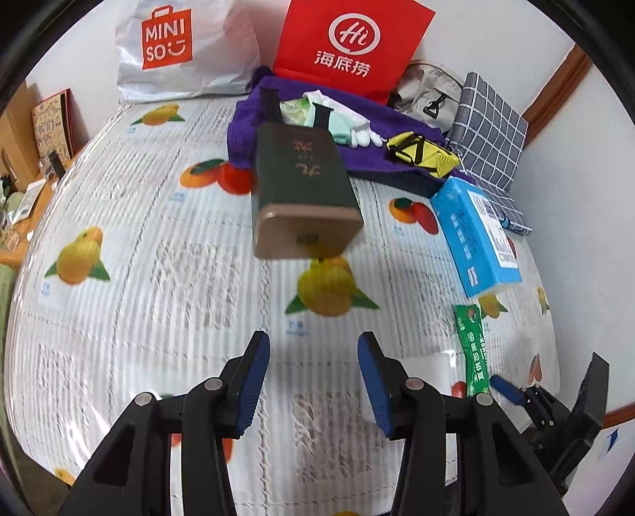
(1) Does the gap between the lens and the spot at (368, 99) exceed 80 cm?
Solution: no
